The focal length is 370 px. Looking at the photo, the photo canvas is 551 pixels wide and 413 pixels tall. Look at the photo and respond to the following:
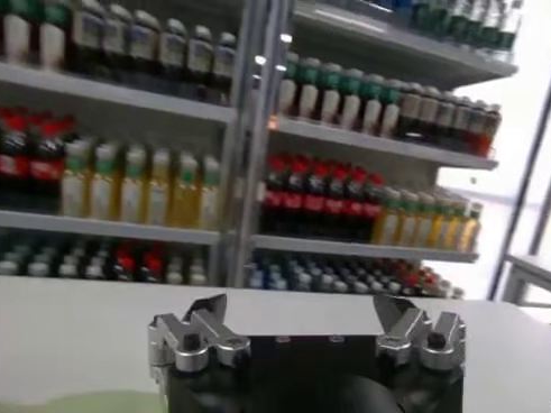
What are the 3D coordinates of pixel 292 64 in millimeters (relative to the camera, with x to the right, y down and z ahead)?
(50, -421, 1106)

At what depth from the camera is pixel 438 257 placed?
1.328m

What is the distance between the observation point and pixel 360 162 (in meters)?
1.572

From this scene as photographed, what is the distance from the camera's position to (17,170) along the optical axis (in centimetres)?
94.1

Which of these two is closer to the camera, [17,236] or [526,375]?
[526,375]

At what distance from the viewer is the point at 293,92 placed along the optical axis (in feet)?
3.663

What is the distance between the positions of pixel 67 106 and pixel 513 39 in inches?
61.79

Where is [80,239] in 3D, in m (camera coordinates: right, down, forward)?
(-0.646, 0.110, 1.225)

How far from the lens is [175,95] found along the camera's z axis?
104.0cm

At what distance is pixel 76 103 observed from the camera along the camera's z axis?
124.0 cm

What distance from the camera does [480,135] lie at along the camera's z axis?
1343 mm

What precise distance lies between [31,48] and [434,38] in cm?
122.4

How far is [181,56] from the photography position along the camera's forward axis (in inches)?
40.35

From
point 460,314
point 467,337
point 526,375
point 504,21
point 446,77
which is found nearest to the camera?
point 526,375

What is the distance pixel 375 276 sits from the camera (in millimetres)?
1411

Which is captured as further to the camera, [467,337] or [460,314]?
[460,314]

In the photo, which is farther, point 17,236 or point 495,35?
point 495,35

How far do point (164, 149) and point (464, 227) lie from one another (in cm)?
108.8

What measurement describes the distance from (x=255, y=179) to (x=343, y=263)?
664 mm

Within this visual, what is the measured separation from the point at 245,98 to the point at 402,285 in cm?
86.0

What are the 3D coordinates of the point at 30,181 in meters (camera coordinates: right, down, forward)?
(-0.635, -0.065, 0.962)

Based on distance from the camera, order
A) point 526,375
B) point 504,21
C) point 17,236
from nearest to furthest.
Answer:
point 526,375
point 17,236
point 504,21

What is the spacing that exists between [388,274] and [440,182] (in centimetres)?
55.2
